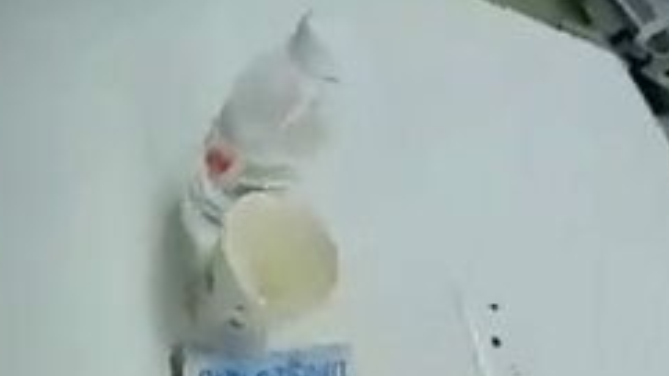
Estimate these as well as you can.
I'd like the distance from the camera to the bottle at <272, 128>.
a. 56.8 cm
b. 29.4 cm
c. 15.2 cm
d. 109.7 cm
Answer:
b
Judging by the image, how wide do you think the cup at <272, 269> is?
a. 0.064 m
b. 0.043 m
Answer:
a
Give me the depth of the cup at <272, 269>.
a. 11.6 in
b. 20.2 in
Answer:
a
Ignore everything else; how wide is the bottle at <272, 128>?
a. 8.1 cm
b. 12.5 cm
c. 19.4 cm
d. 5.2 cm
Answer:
d
